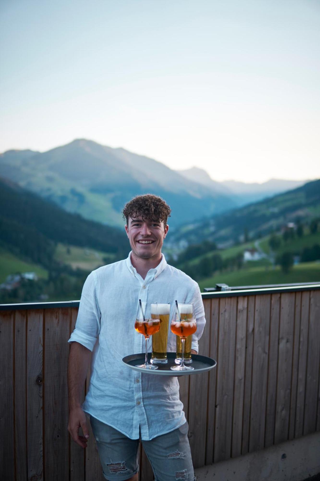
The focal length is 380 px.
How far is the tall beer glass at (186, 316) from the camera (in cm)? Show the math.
Edge pixels: (181, 304), (179, 364)
Physical size ≈ 26.1 cm
Apparent size = sqrt((181 - 179)^2 + (364 - 304)^2) = 60 px
Depth = focal length * physical size / apparent size = 380 * 26.1 / 60 = 165.3 cm
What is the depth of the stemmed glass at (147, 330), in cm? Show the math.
Edge pixels: (139, 299), (154, 369)
Physical size ≈ 29.4 cm
Apparent size = sqrt((154 - 139)^2 + (369 - 299)^2) = 72 px
Depth = focal length * physical size / apparent size = 380 * 29.4 / 72 = 155.2 cm
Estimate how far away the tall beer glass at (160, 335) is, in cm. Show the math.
Edge pixels: (160, 303), (160, 364)
Physical size ≈ 26.2 cm
Apparent size = 364 - 303 = 61 px
Depth = focal length * physical size / apparent size = 380 * 26.2 / 61 = 163.2 cm
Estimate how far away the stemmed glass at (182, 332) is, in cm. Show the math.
Edge pixels: (183, 304), (183, 371)
Physical size ≈ 27.9 cm
Apparent size = 371 - 304 = 67 px
Depth = focal length * physical size / apparent size = 380 * 27.9 / 67 = 158.2 cm
